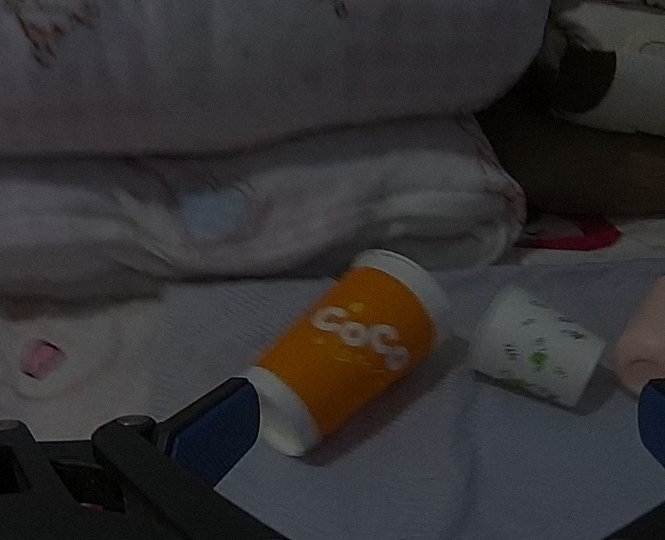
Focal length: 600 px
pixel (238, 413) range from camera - 5.2 inches
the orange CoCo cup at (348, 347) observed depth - 13.9 inches
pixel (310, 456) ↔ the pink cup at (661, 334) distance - 10.0 inches
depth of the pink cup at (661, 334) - 14.5 inches
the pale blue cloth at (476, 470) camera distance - 13.6 inches
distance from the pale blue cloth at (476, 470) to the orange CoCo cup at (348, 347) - 4.3 inches
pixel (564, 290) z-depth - 19.6 inches
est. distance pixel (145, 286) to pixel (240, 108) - 6.9 inches
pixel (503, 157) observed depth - 23.8 inches
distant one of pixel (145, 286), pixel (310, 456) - pixel (145, 286)
